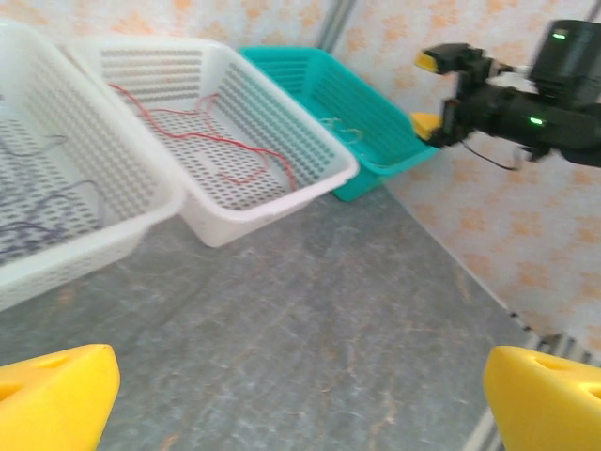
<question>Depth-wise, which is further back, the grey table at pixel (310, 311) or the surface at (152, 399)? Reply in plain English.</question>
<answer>The grey table at pixel (310, 311).</answer>
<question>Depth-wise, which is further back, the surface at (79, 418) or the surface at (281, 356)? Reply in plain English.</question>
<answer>The surface at (281, 356).</answer>
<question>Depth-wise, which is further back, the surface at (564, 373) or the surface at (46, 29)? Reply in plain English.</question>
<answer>The surface at (46, 29).</answer>
